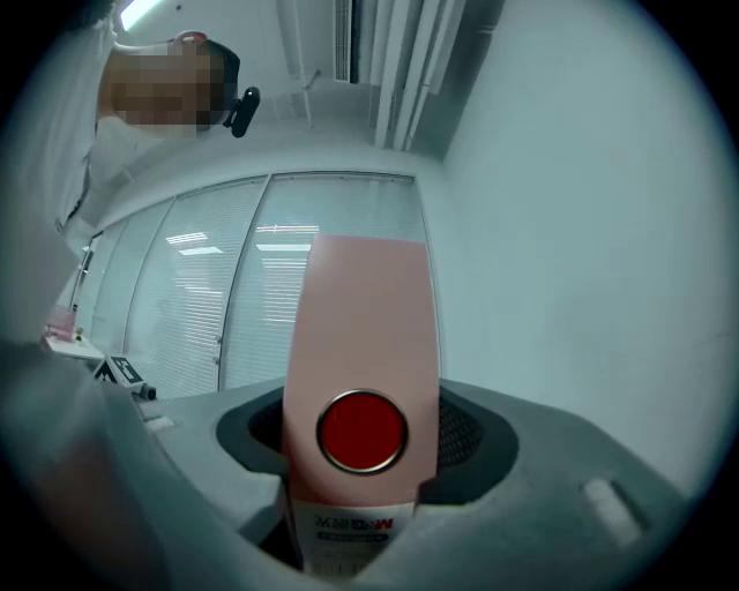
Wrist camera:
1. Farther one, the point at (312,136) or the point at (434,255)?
point at (312,136)
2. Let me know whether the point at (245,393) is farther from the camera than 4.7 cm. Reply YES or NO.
YES
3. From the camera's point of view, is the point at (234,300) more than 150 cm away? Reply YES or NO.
NO
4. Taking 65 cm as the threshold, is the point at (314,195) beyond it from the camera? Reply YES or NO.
YES
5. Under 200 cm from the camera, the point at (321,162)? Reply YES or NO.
YES
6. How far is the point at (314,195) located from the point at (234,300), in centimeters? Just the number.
80.0
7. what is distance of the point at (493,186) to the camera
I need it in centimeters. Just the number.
69.6
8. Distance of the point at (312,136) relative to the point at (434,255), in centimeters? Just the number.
150.2
